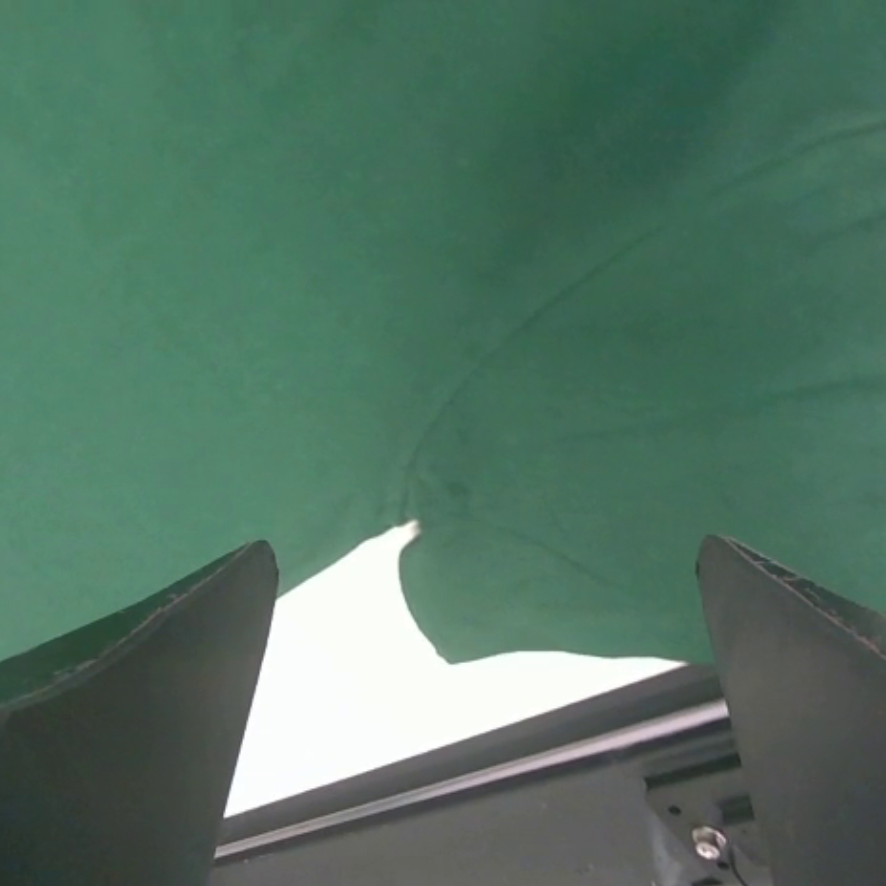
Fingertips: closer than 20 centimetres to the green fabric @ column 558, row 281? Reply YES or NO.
YES
